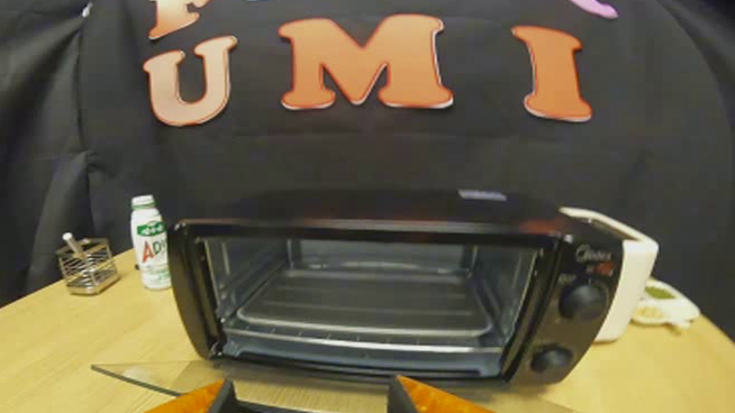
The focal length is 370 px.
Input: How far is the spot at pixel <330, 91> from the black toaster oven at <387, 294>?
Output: 48.9 cm
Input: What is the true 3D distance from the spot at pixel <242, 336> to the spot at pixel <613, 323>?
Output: 43.2 cm
